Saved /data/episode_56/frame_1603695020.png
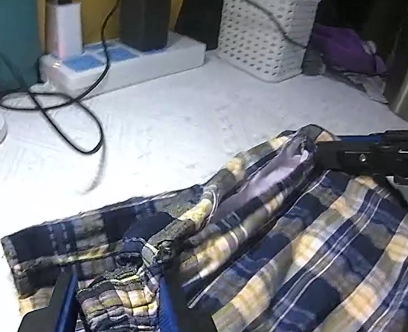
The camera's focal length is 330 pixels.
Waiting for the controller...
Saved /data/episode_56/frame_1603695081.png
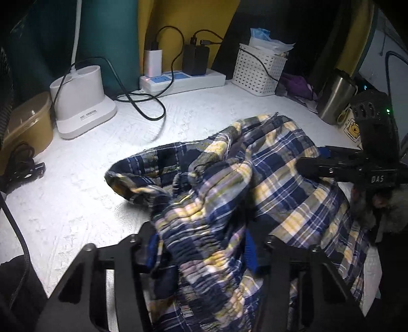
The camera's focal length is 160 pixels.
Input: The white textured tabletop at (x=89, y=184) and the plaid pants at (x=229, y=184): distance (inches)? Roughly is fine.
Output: About 5 inches apart.
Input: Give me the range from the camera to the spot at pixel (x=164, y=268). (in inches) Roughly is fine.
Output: It's 3 inches away.
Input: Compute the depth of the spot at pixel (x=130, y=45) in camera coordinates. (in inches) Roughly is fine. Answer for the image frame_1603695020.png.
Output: Somewhere near 14 inches.
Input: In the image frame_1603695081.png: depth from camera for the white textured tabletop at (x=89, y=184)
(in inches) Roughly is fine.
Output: I'd say 5 inches.
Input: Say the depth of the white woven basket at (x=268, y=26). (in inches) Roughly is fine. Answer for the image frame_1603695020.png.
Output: It's 15 inches away.
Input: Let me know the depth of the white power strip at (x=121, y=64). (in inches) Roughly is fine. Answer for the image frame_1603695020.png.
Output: 12 inches from the camera.
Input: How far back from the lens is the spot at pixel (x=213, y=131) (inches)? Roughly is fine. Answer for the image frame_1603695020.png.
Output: The spot at pixel (x=213, y=131) sits about 12 inches away.
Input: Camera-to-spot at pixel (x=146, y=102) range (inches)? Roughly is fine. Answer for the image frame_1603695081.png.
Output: The camera is 9 inches from the spot at pixel (x=146, y=102).
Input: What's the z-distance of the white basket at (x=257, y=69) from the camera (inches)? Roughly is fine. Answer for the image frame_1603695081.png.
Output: 11 inches.
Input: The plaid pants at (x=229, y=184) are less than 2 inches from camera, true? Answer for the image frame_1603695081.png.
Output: no
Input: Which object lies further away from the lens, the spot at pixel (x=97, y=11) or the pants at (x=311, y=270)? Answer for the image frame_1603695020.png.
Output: Farther: the spot at pixel (x=97, y=11)
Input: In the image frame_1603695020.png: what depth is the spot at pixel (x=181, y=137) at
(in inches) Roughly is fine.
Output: Roughly 11 inches.
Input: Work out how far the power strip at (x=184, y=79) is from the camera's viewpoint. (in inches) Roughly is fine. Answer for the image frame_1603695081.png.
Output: The depth is 11 inches.
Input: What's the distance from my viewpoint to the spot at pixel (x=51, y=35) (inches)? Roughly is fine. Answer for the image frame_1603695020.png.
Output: 11 inches.
